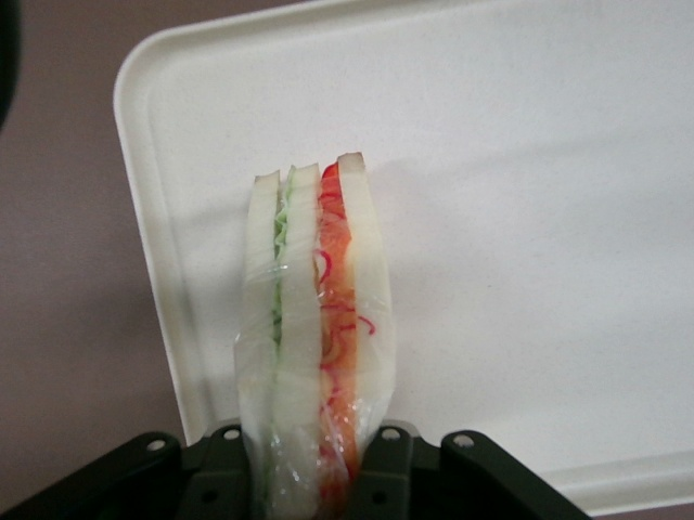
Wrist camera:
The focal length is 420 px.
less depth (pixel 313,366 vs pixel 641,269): pixel 313,366
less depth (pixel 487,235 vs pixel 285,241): pixel 285,241
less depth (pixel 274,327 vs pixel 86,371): pixel 274,327
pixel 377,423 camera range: 12 centimeters
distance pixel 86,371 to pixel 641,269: 29 centimeters
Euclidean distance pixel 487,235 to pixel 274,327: 12 centimeters
